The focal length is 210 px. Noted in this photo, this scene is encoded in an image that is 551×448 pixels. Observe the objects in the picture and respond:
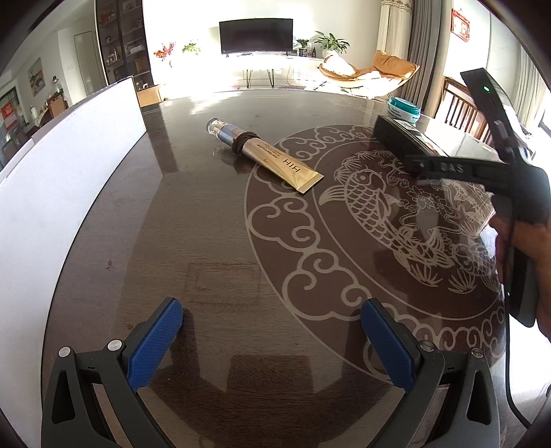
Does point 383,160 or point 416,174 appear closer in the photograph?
point 416,174

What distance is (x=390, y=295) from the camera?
0.119 metres

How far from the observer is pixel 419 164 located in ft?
0.536

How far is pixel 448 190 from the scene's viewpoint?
0.620 ft

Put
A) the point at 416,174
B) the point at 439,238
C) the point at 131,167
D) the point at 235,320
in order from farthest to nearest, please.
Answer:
the point at 131,167
the point at 416,174
the point at 439,238
the point at 235,320

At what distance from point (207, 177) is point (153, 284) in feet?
0.360

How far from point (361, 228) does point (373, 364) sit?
0.319 ft

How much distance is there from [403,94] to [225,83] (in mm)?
2193

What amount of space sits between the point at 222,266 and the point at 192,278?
0.021 meters

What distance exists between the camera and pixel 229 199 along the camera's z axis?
0.554ft

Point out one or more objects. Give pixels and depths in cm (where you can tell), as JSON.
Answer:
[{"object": "gold tube", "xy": [265, 155], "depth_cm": 18.3}, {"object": "white container wall", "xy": [62, 179]}]

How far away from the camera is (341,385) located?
0.089 meters

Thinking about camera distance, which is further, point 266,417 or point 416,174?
point 416,174

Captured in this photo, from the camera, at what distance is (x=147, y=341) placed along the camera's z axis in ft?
0.229

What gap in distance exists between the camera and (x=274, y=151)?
7.32 inches

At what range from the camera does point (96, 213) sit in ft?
0.540

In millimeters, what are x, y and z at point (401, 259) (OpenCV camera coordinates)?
(97, 15, 135)

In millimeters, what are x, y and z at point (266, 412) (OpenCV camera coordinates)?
(-2, 88, 81)
